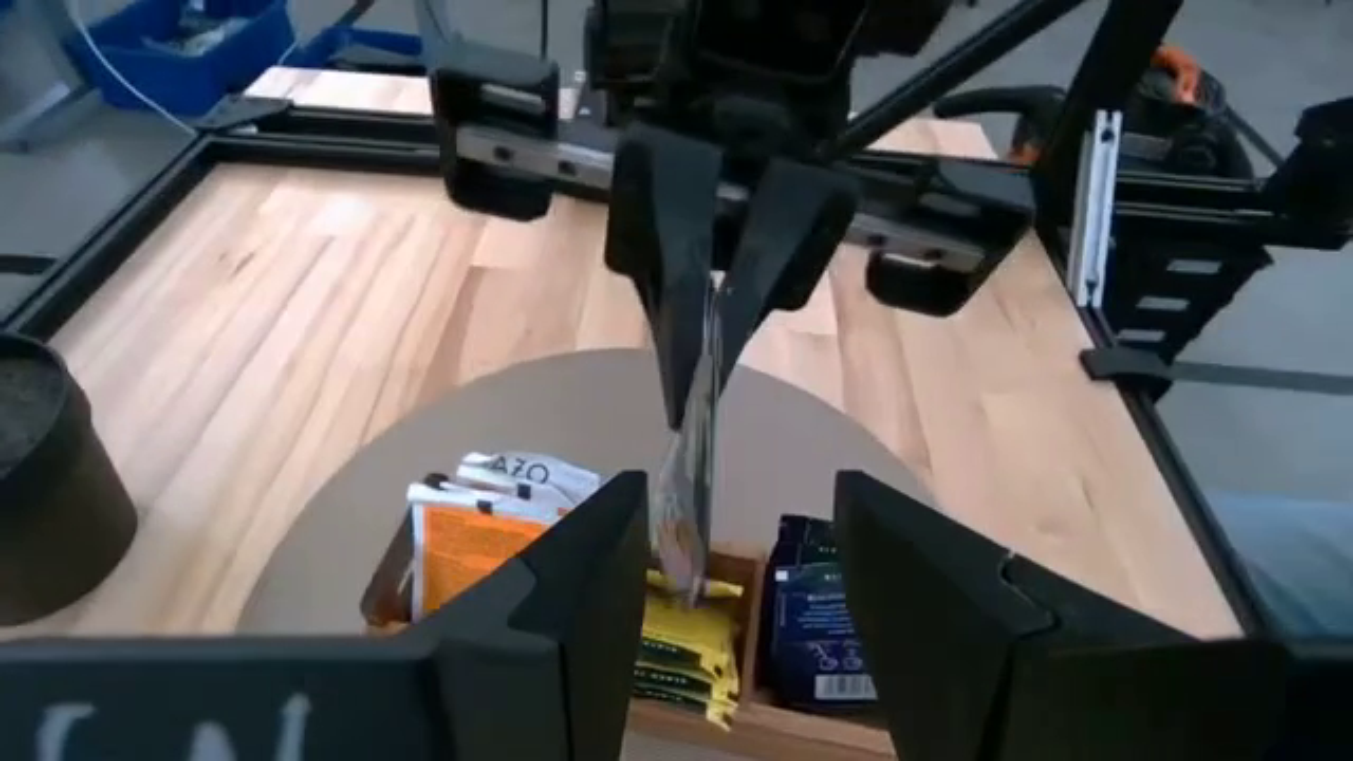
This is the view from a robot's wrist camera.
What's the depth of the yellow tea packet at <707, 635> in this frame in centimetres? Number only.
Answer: 27.9
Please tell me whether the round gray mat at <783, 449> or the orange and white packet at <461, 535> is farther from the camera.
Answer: round gray mat
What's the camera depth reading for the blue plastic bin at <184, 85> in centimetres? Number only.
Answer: 211.9
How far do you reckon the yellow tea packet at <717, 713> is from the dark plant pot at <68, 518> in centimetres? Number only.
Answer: 30.1
